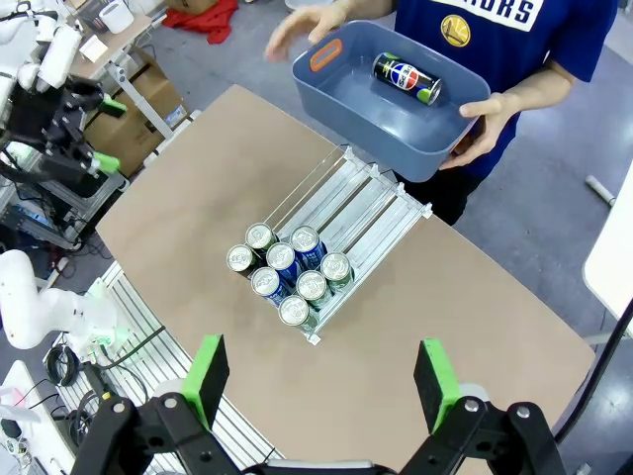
Along the camera's viewing axis, pixel column 159, row 56 is 239cm out.
Pixel column 515, row 215 has a depth from the camera of 162cm.
Seen from the camera, pixel column 17, row 357 lies at a depth of 179cm.
Pixel column 535, row 252 lies at roughly 155cm from the camera.
Along the camera's viewing axis, pixel column 189, row 131 is 94cm out.
From the lens, pixel column 27, row 150 is about 127cm away.
